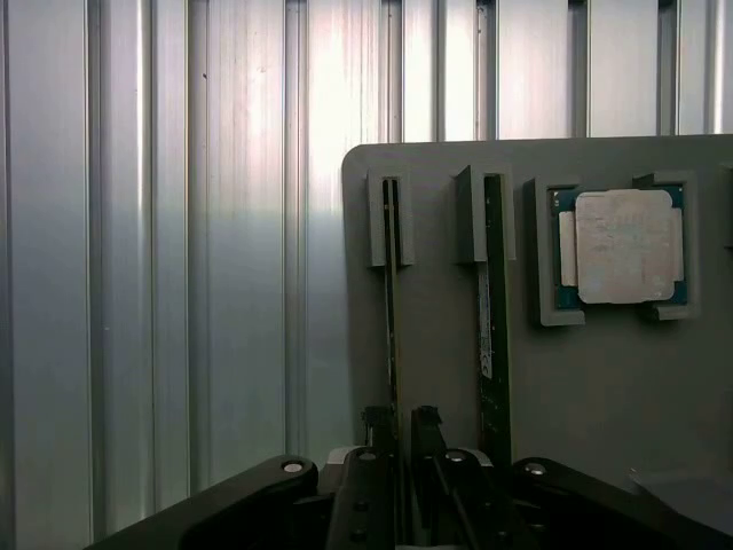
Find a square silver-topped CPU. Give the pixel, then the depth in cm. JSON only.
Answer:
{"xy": [624, 246], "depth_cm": 17.0}

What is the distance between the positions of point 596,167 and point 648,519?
146 millimetres

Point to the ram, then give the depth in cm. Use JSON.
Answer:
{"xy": [392, 309], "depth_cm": 16.8}

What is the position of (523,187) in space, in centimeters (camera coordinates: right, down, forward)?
(6.3, -3.7, 18.0)

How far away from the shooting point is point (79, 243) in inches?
7.19

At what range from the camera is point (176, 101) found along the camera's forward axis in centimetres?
18.5

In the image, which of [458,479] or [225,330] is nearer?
[458,479]

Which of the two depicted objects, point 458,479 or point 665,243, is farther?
point 665,243

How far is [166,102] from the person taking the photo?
0.184 meters

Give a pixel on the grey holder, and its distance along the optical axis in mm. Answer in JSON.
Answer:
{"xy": [435, 344], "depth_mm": 181}

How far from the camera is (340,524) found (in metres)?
0.078

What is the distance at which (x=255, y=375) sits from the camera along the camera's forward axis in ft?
0.611

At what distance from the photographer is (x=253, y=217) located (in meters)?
0.186

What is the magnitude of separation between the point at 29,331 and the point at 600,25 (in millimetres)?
272

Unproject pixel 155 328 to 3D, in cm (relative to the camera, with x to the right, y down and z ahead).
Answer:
(-8.7, 2.0, 18.5)

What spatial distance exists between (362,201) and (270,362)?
7.6 centimetres

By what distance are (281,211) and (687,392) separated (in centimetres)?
18.5

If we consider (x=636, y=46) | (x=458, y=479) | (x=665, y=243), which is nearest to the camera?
(x=458, y=479)

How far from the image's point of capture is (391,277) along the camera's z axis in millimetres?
163

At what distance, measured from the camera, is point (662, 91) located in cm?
19.3
